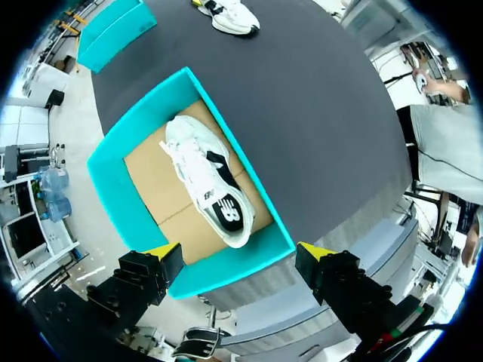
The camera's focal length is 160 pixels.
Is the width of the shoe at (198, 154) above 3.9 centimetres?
Yes
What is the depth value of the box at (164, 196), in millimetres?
378 millimetres
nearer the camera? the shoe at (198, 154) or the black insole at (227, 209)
The shoe
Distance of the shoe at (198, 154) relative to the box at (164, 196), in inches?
7.1 inches
